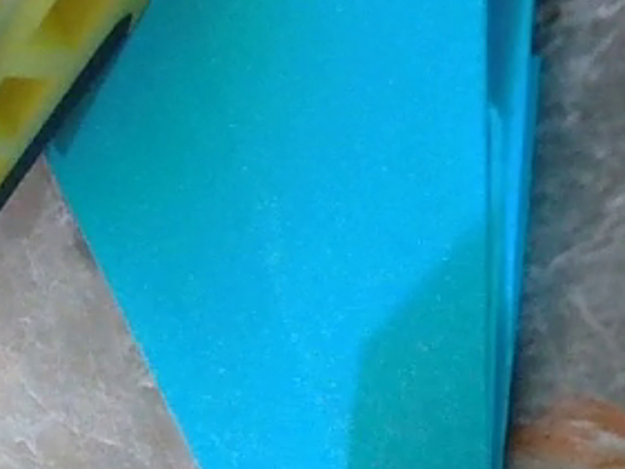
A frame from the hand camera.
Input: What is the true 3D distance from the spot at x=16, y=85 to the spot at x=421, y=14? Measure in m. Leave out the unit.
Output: 0.040
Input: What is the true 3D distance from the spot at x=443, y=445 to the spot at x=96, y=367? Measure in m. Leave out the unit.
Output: 0.070
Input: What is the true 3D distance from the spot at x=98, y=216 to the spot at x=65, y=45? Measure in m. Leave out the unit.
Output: 0.031
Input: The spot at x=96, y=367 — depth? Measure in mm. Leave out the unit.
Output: 129
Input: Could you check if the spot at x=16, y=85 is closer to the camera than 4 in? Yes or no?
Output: yes
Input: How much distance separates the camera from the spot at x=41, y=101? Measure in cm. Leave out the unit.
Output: 8.9
